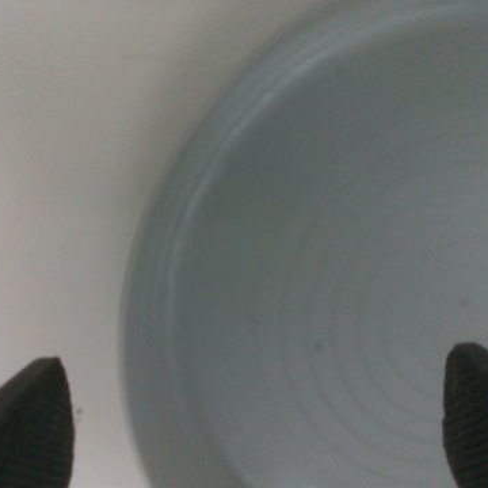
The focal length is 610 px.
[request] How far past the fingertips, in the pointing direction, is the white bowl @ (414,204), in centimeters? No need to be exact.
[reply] 6
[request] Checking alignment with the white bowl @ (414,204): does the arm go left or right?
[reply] right
